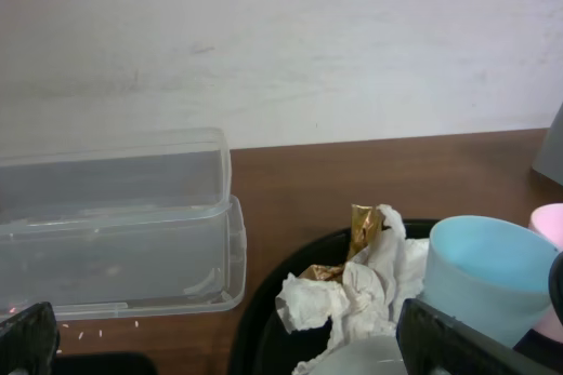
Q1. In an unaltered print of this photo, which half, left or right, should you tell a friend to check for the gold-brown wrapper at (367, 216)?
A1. right

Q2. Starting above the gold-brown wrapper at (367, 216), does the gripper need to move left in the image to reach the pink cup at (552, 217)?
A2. no

